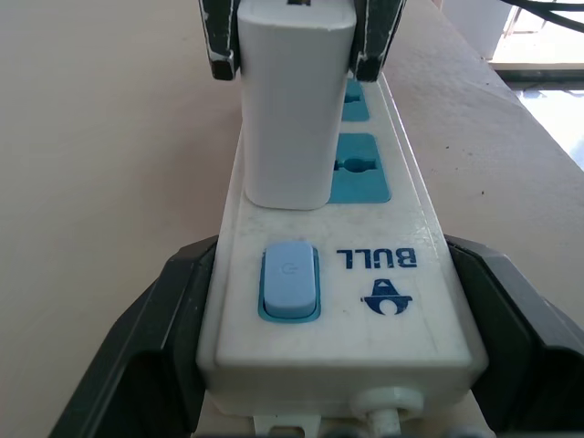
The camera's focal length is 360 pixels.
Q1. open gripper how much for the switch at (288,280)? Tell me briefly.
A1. The switch at (288,280) has a width of 13 millimeters.

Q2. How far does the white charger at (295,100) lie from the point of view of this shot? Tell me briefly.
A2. The range from the camera to the white charger at (295,100) is 79 millimeters.

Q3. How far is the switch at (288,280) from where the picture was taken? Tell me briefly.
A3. The distance from the camera to the switch at (288,280) is 78 millimeters.

